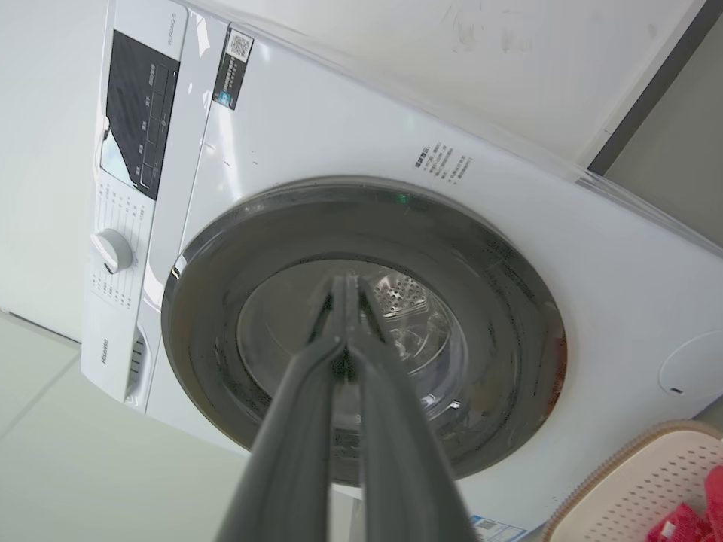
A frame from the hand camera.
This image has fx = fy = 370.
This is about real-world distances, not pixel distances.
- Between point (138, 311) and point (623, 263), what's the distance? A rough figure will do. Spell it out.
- sixty-one centimetres
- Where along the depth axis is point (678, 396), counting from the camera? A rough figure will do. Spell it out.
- fifty-one centimetres
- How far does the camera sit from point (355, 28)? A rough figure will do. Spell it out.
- eighty-two centimetres
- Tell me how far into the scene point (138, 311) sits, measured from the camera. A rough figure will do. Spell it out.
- fifty-one centimetres
